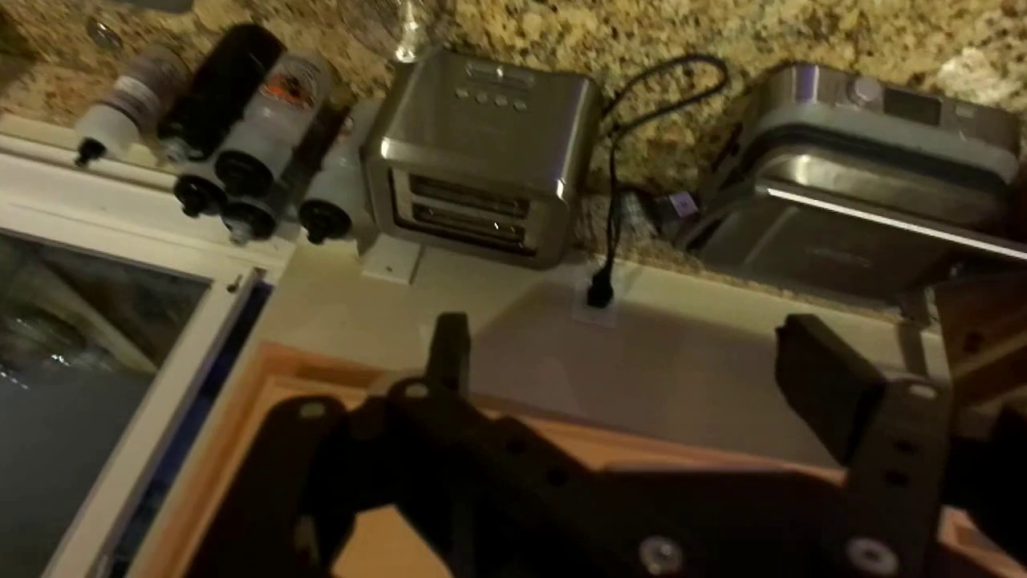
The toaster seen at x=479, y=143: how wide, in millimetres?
248

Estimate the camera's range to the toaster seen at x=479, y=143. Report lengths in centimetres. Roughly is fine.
66

